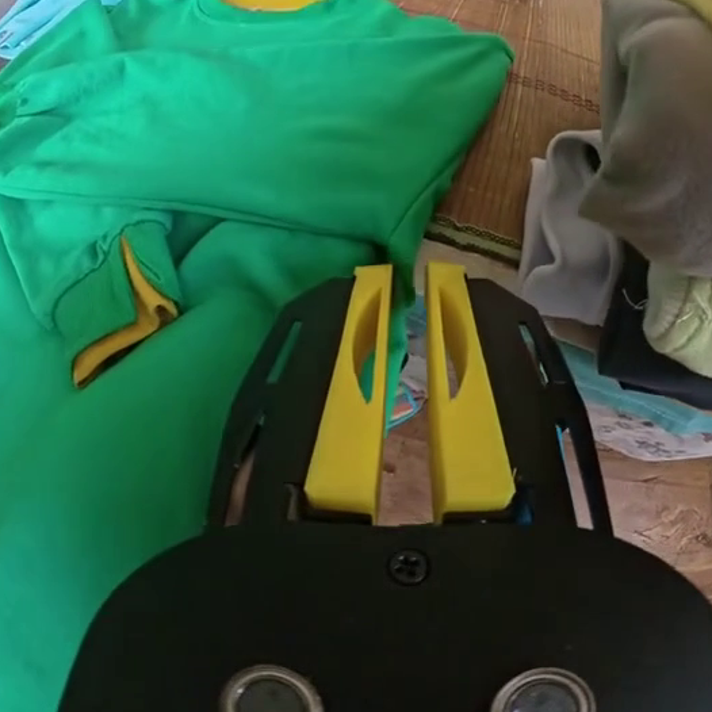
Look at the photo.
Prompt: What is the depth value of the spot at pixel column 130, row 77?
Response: 250 mm.

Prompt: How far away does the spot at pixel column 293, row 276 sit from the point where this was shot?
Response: 189 mm.

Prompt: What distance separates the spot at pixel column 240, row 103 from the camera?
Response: 240 mm.

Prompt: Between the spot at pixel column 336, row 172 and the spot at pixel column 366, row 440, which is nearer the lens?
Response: The spot at pixel column 366, row 440.

